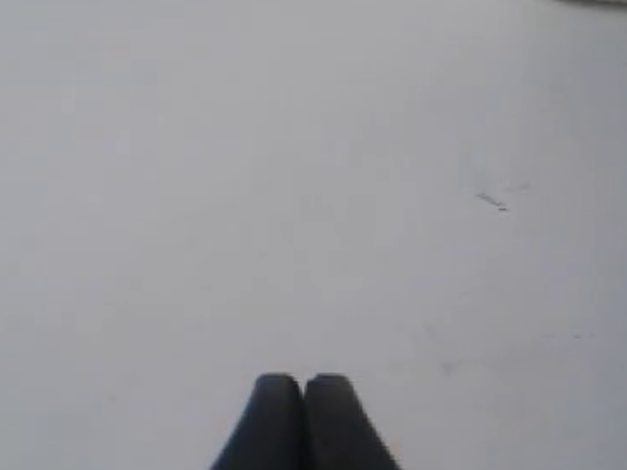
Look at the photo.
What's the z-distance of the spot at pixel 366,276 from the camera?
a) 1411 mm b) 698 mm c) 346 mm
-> c) 346 mm
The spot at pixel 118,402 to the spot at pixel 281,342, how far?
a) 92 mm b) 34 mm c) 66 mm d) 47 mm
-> c) 66 mm
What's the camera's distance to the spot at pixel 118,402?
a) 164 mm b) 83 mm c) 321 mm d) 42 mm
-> c) 321 mm
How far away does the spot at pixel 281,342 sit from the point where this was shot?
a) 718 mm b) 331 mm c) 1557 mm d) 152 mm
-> b) 331 mm
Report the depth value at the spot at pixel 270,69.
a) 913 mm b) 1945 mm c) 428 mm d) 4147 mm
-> c) 428 mm
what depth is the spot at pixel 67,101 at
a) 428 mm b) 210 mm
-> a) 428 mm
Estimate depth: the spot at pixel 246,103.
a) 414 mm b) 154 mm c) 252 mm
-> a) 414 mm
